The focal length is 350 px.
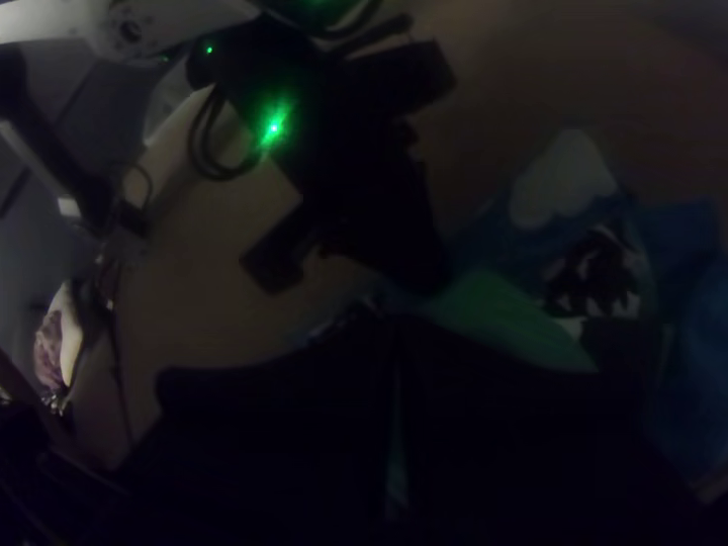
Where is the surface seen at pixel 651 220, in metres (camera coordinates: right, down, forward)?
(0.151, -0.023, 0.136)

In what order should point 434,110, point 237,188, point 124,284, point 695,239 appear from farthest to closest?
point 124,284 → point 237,188 → point 434,110 → point 695,239

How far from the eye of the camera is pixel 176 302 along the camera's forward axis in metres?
0.353

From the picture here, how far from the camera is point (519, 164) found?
22.6 centimetres

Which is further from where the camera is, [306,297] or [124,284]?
[124,284]

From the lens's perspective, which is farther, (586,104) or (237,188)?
(237,188)

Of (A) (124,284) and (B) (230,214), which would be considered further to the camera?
(A) (124,284)

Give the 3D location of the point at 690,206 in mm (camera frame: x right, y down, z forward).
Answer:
(173, -29, 122)

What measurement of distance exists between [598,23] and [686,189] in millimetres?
216

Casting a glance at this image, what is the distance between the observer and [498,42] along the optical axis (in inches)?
10.78

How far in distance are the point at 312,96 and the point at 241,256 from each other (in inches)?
8.60

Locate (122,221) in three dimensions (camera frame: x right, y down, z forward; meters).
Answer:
(-0.350, -0.060, 0.408)

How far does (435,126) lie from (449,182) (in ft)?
0.201

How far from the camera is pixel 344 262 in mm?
262

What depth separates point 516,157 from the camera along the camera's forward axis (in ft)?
0.749

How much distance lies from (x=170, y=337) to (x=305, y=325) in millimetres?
192

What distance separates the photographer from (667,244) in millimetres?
129

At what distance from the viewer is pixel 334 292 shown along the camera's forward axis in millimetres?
257

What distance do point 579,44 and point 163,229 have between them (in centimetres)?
54.7

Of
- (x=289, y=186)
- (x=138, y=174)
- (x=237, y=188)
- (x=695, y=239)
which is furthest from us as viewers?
(x=138, y=174)

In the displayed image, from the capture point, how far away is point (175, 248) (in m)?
0.390

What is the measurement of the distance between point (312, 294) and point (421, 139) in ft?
0.511

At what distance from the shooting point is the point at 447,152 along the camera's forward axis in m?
0.258
